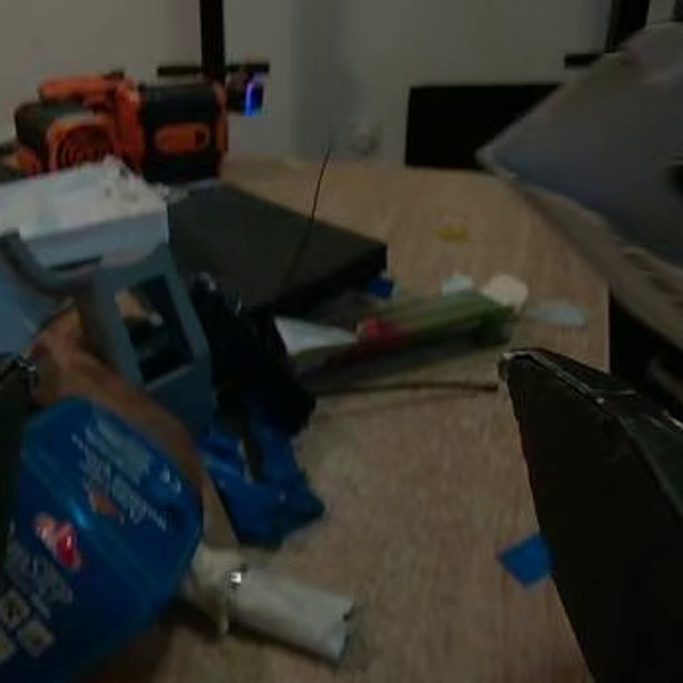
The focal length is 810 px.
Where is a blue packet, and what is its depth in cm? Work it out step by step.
Pixel: (79, 543)
Opposite edges: (74, 680), (124, 418)
Apparent size = sqrt((124 - 74)^2 + (680 - 418)^2) = 267 px
Actual size: about 9.0 cm
Depth = focal length * actual size / apparent size = 810 * 9.0 / 267 = 27.3 cm
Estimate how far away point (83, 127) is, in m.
0.68
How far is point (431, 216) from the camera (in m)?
0.65
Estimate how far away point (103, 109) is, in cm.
75.5
